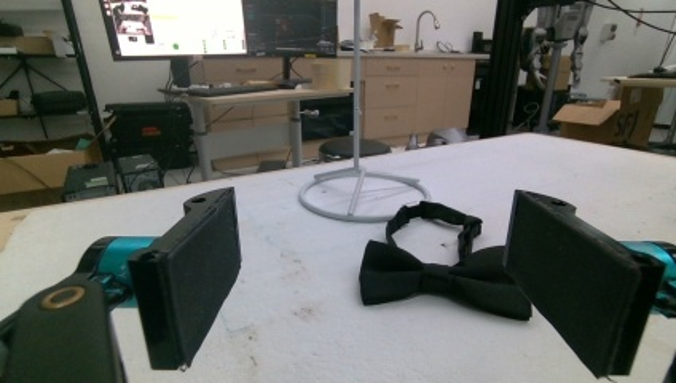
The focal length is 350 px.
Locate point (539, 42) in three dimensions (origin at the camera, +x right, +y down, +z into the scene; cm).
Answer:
(185.2, -136.9, 315.9)

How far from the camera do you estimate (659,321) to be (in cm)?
19.2

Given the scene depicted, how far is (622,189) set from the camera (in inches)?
15.25

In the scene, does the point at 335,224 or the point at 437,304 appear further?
the point at 335,224

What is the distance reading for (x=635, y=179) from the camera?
1.374 ft

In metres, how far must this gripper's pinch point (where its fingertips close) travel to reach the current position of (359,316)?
0.105

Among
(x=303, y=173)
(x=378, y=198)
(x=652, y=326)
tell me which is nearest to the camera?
(x=652, y=326)

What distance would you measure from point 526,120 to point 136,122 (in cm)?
343.3

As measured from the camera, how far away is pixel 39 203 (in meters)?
1.911

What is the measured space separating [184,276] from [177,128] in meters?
2.700

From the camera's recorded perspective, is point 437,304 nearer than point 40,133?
Yes

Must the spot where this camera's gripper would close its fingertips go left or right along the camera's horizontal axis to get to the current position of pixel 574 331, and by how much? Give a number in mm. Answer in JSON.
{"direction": "right", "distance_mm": 41}

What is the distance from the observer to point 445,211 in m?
0.303

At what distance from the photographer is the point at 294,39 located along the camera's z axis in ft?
6.139

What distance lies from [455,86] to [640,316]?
3.650 metres

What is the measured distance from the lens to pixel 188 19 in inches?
59.16

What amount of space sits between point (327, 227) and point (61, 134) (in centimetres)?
291.1

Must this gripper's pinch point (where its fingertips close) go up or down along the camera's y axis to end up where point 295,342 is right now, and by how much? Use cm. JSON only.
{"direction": "down", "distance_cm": 7.1}

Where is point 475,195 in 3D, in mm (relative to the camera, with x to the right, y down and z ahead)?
(148, 5, 371)

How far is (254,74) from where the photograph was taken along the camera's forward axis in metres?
2.459

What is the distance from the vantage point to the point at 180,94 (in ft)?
4.905

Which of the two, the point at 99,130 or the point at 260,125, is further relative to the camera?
the point at 99,130

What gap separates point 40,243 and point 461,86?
11.907ft

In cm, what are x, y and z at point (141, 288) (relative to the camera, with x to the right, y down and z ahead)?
(-3.6, 1.8, 6.3)

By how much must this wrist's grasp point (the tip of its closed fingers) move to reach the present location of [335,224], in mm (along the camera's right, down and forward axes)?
(-12, 22, 193)

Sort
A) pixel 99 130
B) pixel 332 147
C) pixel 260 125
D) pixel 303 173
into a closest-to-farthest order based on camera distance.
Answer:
pixel 303 173, pixel 332 147, pixel 260 125, pixel 99 130

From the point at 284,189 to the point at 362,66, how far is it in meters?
2.670
